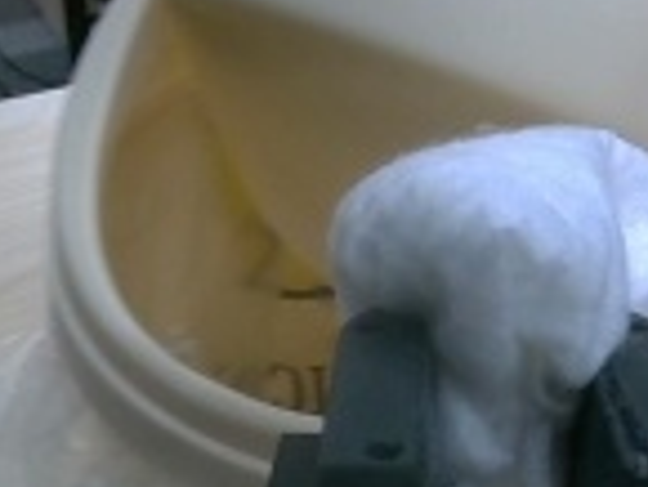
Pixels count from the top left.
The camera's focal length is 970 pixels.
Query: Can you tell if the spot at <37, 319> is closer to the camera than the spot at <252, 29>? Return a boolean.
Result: False
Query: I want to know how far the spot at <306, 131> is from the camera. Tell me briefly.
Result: Around 18.0 cm.
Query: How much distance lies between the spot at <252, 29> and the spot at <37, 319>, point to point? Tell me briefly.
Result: Estimated: 20.7 cm.
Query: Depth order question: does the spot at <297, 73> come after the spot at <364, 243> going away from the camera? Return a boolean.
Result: True
